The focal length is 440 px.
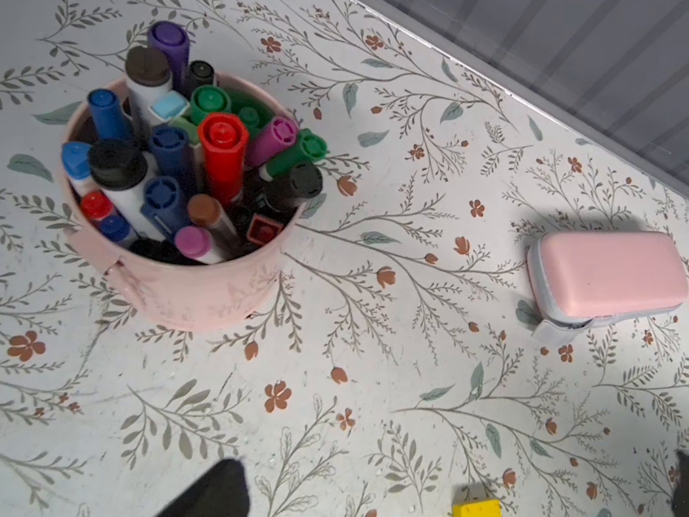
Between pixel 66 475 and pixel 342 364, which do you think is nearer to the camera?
pixel 66 475

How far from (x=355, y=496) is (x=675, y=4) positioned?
0.455m

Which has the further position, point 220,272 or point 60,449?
point 60,449

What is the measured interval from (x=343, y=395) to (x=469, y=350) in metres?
0.100

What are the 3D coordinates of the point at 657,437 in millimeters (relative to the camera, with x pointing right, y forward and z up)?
(275, 343, -150)

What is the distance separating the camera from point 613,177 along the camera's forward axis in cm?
42.8

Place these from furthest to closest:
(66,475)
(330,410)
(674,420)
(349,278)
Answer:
(674,420) → (349,278) → (330,410) → (66,475)

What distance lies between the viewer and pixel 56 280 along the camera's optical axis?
291 millimetres

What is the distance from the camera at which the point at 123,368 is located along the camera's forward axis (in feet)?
0.929

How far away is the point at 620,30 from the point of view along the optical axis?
368 mm

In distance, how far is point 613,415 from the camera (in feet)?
1.115

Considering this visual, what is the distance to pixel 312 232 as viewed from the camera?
0.331 m

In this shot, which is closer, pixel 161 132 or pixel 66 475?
pixel 161 132

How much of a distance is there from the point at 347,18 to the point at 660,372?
42.7 centimetres

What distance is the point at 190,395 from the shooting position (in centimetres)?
28.5

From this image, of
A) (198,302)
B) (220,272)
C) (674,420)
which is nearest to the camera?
(220,272)

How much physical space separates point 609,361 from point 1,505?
398 mm

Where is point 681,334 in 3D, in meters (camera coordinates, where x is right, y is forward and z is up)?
(0.342, 0.385, -0.075)

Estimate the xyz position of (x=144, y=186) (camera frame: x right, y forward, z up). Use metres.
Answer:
(-0.063, 0.169, 0.023)

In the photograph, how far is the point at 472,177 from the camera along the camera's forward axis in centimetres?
38.2

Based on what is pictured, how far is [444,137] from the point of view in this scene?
0.387m

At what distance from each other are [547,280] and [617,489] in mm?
167

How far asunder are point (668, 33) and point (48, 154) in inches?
19.57
